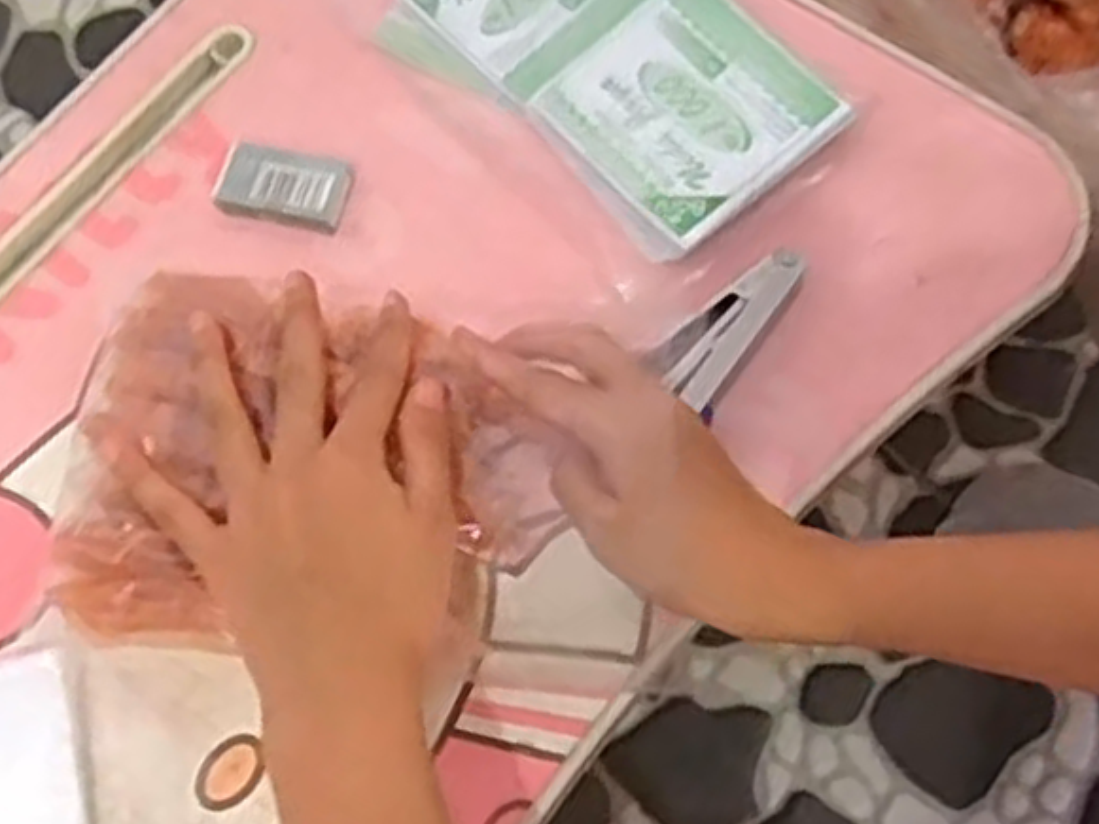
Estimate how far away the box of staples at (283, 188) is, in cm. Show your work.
Endpoints: (220, 173), (348, 199)
Actual size ≈ 5.5 cm
Apparent size = √((348 - 220)² + (199 - 173)²) = 131 px
Focal length ≈ 1280 px
Depth = focal length · actual size / apparent size = 1280 · 5.5 / 131 = 53.7 cm
